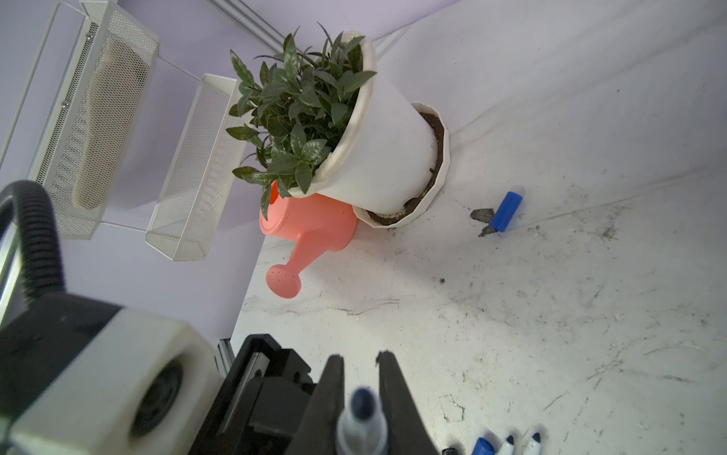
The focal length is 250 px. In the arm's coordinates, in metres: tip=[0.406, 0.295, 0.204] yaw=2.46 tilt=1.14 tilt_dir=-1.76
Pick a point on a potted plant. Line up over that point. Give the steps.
Potted plant: at (344, 141)
Where the gripper would land: (518, 364)
Error right in the picture ≈ -0.047 m
Error up in the picture ≈ 0.151 m
Picture right, in the arm's axes = (cos(yaw), sin(yaw)) = (cos(2.46), sin(2.46)) = (-0.777, 0.630)
Picture up, in the arm's axes = (-sin(yaw), cos(yaw)) = (-0.630, -0.777)
Move = error right * picture right + error up * picture up = -0.047 * (-0.777, 0.630) + 0.151 * (-0.630, -0.777) = (-0.059, -0.147) m
New position = tip + move = (0.406, 0.295) + (-0.059, -0.147) = (0.347, 0.148) m
Length of the move = sqrt((-0.059)^2 + (-0.147)^2) = 0.158 m
Lined up before moving (within 0.02 m)? 0.158 >= 0.02, so no
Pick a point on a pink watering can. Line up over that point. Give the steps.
Pink watering can: at (316, 222)
Where the gripper would land: (518, 364)
Error right in the picture ≈ -0.190 m
Error up in the picture ≈ 0.159 m
Picture right, in the arm's axes = (cos(yaw), sin(yaw)) = (cos(2.46), sin(2.46)) = (-0.777, 0.630)
Picture up, in the arm's axes = (-sin(yaw), cos(yaw)) = (-0.630, -0.777)
Move = error right * picture right + error up * picture up = -0.190 * (-0.777, 0.630) + 0.159 * (-0.630, -0.777) = (0.047, -0.243) m
New position = tip + move = (0.406, 0.295) + (0.047, -0.243) = (0.453, 0.052) m
Length of the move = sqrt(0.047^2 + (-0.243)^2) = 0.248 m
Lined up before moving (within 0.02 m)? 0.248 >= 0.02, so no
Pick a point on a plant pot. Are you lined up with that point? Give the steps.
Plant pot: at (375, 173)
Where the gripper would land: (518, 364)
Error right in the picture ≈ -0.062 m
Error up in the picture ≈ 0.158 m
Picture right, in the arm's axes = (cos(yaw), sin(yaw)) = (cos(2.46), sin(2.46)) = (-0.777, 0.630)
Picture up, in the arm's axes = (-sin(yaw), cos(yaw)) = (-0.630, -0.777)
Move = error right * picture right + error up * picture up = -0.062 * (-0.777, 0.630) + 0.158 * (-0.630, -0.777) = (-0.051, -0.162) m
New position = tip + move = (0.406, 0.295) + (-0.051, -0.162) = (0.355, 0.133) m
Length of the move = sqrt((-0.051)^2 + (-0.162)^2) = 0.170 m
Lined up (within 0.02 m)? 0.170 >= 0.02, so no
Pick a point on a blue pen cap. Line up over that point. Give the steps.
Blue pen cap: at (511, 203)
Where the gripper would land: (518, 364)
Error right in the picture ≈ 0.029 m (as if seen from straight overhead; perspective puts the point's pixel left of the landing spot)
Error up in the picture ≈ 0.121 m
Picture right, in the arm's axes = (cos(yaw), sin(yaw)) = (cos(2.46), sin(2.46)) = (-0.777, 0.630)
Picture up, in the arm's axes = (-sin(yaw), cos(yaw)) = (-0.630, -0.777)
Move = error right * picture right + error up * picture up = 0.029 * (-0.777, 0.630) + 0.121 * (-0.630, -0.777) = (-0.099, -0.076) m
New position = tip + move = (0.406, 0.295) + (-0.099, -0.076) = (0.307, 0.219) m
Length of the move = sqrt((-0.099)^2 + (-0.076)^2) = 0.125 m
Lined up before moving (within 0.02 m)? 0.125 >= 0.02, so no
